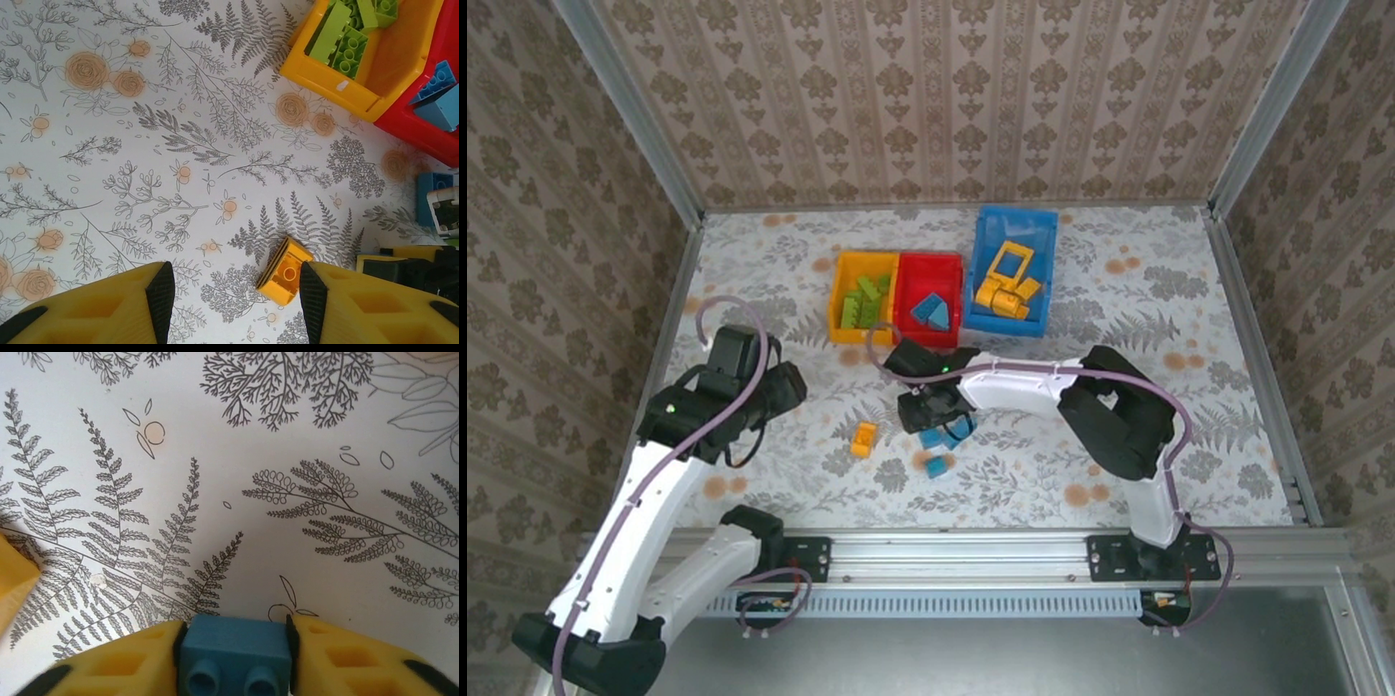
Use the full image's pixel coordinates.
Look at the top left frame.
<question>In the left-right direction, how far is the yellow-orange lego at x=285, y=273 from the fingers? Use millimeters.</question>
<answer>50mm to the right</answer>
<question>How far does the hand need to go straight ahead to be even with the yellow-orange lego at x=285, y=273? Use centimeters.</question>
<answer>13.3cm</answer>
